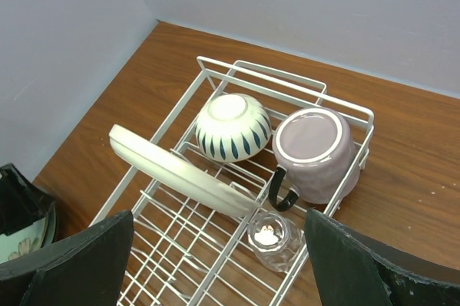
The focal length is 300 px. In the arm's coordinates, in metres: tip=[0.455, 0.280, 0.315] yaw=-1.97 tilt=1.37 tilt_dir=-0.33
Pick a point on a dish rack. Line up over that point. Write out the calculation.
Dish rack: pixel (197, 297)
Where the gripper would land: (290, 285)
Gap right in the picture: about -0.126 m
Gap up in the picture: about -0.007 m
Picture right, in the arm's axes = (cos(yaw), sin(yaw)) = (cos(-1.97), sin(-1.97)) = (-0.389, -0.921)
Picture up, in the arm's axes = (-sin(yaw), cos(yaw)) = (0.921, -0.389)
Move = gap right * picture right + gap up * picture up = -0.126 * (-0.389, -0.921) + (-0.007) * (0.921, -0.389) = (0.043, 0.119) m
Target = tip + move = (0.455, 0.280) + (0.043, 0.119) = (0.498, 0.399) m
Length of the move = sqrt(0.043^2 + 0.119^2) = 0.127 m
Lined up before moving (within 0.02 m)? 0.127 >= 0.02, so no
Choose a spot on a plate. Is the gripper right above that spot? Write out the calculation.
Plate: pixel (150, 159)
Where the gripper would land: (290, 285)
Gap right in the picture: about -0.088 m
Gap up in the picture: about 0.088 m
Picture right, in the arm's axes = (cos(yaw), sin(yaw)) = (cos(-1.97), sin(-1.97)) = (-0.389, -0.921)
Picture up, in the arm's axes = (-sin(yaw), cos(yaw)) = (0.921, -0.389)
Move = gap right * picture right + gap up * picture up = -0.088 * (-0.389, -0.921) + 0.088 * (0.921, -0.389) = (0.115, 0.047) m
Target = tip + move = (0.455, 0.280) + (0.115, 0.047) = (0.570, 0.327) m
Length of the move = sqrt(0.115^2 + 0.047^2) = 0.124 m
Lined up (within 0.02 m)? 0.124 >= 0.02, so no
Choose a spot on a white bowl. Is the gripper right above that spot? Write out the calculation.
White bowl: pixel (233, 124)
Where the gripper would land: (290, 285)
Gap right in the picture: about -0.044 m
Gap up in the picture: about 0.200 m
Picture right, in the arm's axes = (cos(yaw), sin(yaw)) = (cos(-1.97), sin(-1.97)) = (-0.389, -0.921)
Picture up, in the arm's axes = (-sin(yaw), cos(yaw)) = (0.921, -0.389)
Move = gap right * picture right + gap up * picture up = -0.044 * (-0.389, -0.921) + 0.200 * (0.921, -0.389) = (0.201, -0.037) m
Target = tip + move = (0.455, 0.280) + (0.201, -0.037) = (0.656, 0.243) m
Length of the move = sqrt(0.201^2 + (-0.037)^2) = 0.204 m
Lined up (within 0.02 m)? 0.204 >= 0.02, so no
